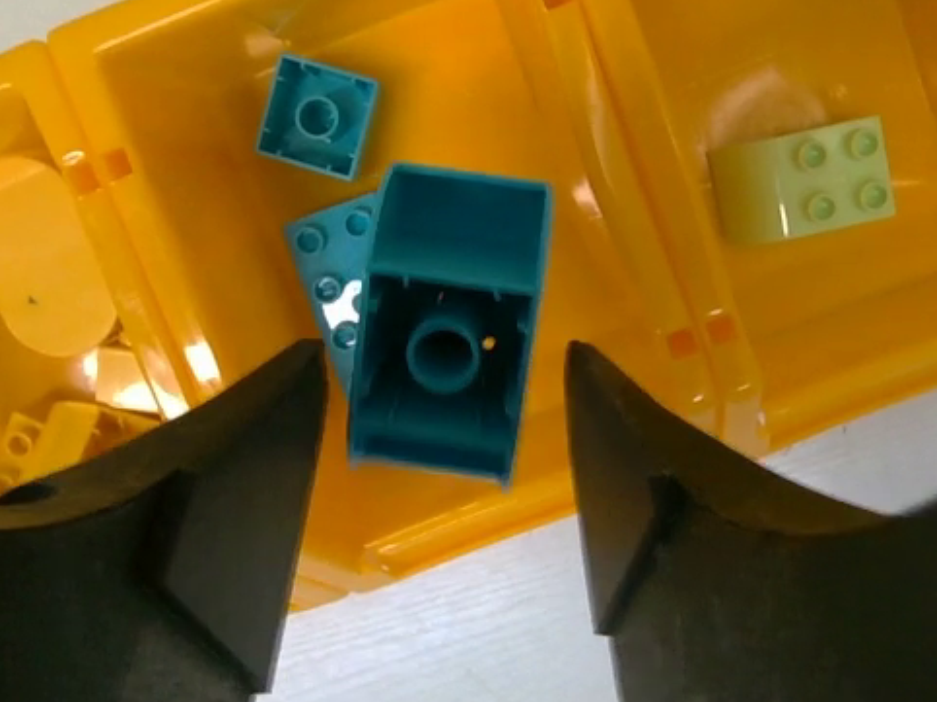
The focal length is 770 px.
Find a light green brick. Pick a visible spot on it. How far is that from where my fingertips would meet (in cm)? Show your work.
Where the fingertips would meet: pixel (441, 361), depth ≈ 14.9 cm
Light green brick: pixel (811, 181), depth ≈ 23.3 cm
Ahead = object depth - fingertip depth = 23.3 - 14.9 = 8.4 cm
Right of the fingertips ≈ 11.0 cm
Down from the fingertips ≈ -4.4 cm
Total distance = √(ahead² + right² + down²) = √(8.4² + 11.0² + (-4.4)²) = 14.5 cm
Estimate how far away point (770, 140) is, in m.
0.233
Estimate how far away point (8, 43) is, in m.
0.252
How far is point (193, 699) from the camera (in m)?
0.084
